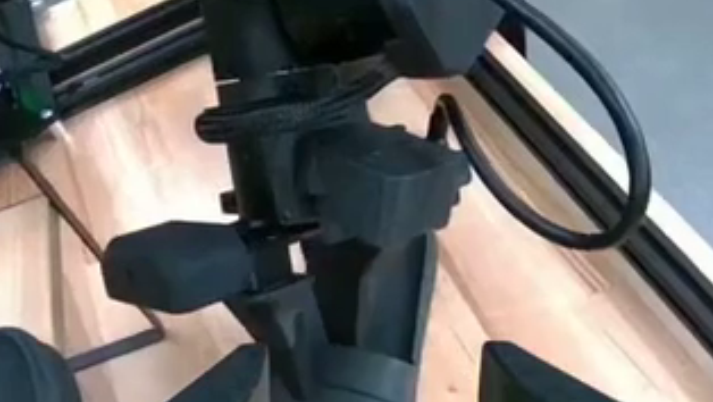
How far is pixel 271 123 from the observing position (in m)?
0.293

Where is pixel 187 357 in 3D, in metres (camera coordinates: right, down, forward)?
(-0.110, 0.102, 0.470)

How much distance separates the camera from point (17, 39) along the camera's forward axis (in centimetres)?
60.2

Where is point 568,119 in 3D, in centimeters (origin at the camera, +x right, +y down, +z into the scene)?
(14.3, -5.5, 51.4)

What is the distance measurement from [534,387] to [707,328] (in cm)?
36.3

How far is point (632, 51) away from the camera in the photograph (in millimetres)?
1843

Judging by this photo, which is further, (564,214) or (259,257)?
(564,214)

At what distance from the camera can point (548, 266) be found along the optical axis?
46.1cm

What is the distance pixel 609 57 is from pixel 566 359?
5.136 feet

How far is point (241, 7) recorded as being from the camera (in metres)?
0.286

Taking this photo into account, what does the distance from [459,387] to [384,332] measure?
0.271 feet

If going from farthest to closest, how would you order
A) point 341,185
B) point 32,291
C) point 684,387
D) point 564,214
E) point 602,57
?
point 602,57 > point 564,214 > point 684,387 > point 32,291 > point 341,185

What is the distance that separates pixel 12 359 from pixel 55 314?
5.5cm

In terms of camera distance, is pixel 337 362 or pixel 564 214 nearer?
pixel 337 362

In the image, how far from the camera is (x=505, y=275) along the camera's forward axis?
46.3 cm

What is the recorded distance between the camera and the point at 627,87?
1.773 meters

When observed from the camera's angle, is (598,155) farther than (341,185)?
Yes

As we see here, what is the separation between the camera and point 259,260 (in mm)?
299

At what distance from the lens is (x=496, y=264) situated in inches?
18.50

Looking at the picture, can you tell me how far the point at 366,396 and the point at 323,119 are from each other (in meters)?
0.143

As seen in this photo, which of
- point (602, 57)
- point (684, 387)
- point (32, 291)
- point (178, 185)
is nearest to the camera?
point (32, 291)

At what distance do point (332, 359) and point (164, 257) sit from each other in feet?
0.388

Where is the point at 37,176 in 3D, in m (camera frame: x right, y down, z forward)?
(-0.267, -0.021, 0.603)
